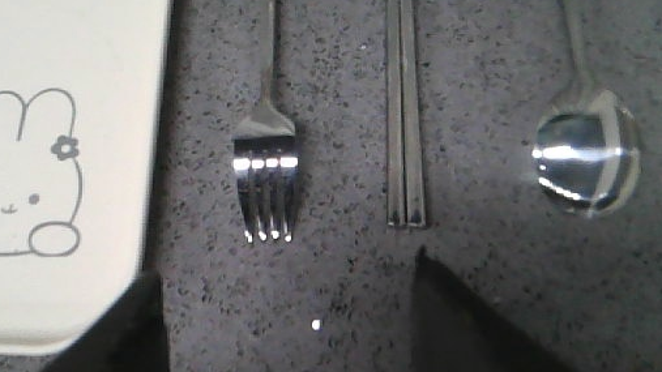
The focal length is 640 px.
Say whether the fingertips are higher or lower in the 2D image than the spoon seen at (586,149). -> lower
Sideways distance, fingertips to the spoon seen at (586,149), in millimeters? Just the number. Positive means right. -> +110
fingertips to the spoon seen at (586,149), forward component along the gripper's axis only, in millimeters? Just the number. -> 125
